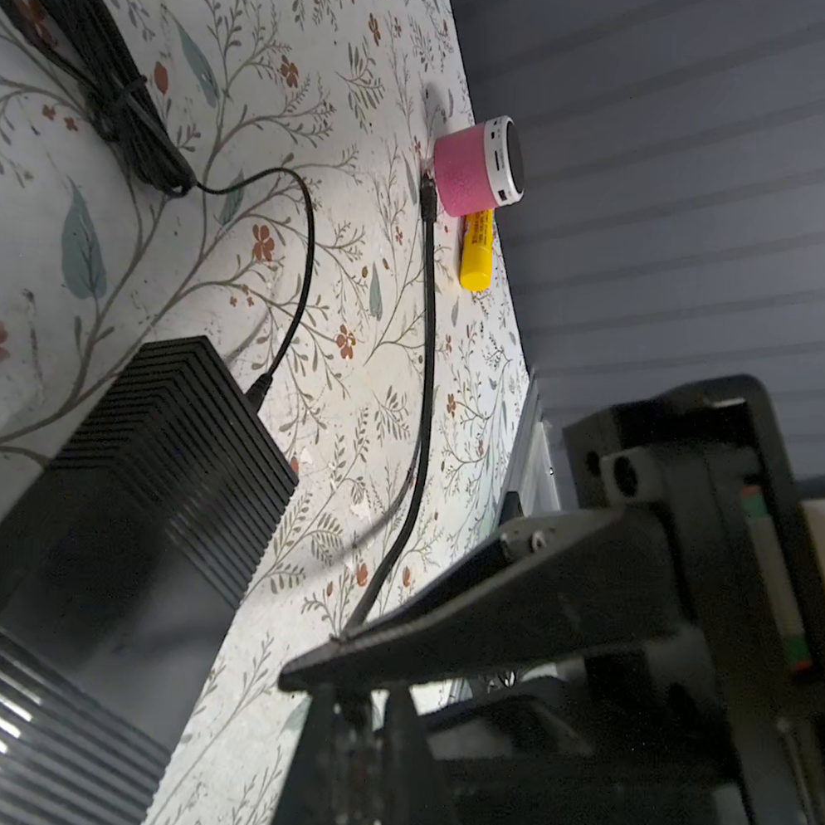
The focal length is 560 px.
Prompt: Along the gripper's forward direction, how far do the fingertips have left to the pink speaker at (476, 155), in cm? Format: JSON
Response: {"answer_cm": 39.9}

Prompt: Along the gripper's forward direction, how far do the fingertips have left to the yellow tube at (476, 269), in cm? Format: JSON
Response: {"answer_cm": 40.5}

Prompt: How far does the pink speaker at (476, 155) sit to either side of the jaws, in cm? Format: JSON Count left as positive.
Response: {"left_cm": -9.7}

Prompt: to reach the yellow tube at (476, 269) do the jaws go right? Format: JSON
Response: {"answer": true}

